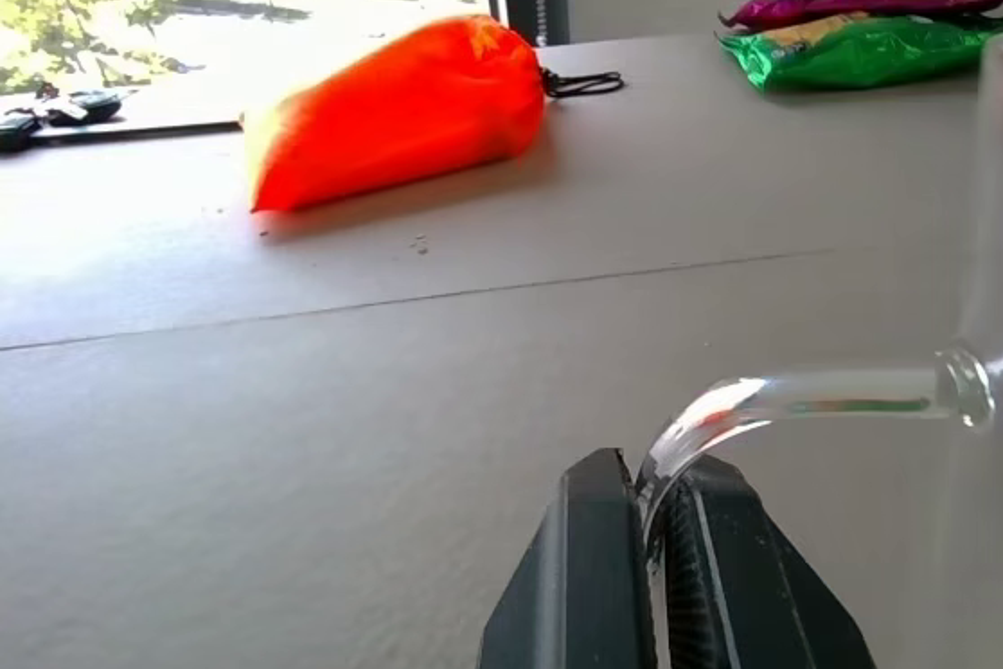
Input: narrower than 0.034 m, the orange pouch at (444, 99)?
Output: no
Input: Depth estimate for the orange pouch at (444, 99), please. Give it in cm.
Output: 35.6 cm
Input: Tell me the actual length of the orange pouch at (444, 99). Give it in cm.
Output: 15.7 cm
